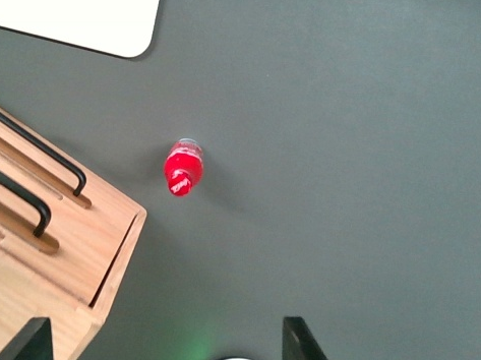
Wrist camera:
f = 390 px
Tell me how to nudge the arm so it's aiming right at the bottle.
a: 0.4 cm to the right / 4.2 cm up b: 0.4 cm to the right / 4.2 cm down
a
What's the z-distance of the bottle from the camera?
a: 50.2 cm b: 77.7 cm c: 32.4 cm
a
